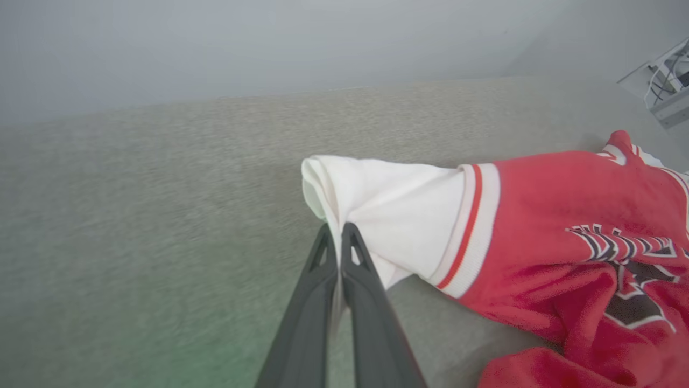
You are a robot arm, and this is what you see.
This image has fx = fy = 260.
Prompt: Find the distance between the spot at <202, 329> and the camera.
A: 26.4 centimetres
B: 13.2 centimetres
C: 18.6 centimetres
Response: B

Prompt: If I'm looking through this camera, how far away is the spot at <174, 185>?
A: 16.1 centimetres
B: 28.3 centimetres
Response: A

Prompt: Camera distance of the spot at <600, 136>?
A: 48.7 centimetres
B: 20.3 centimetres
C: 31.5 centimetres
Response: C

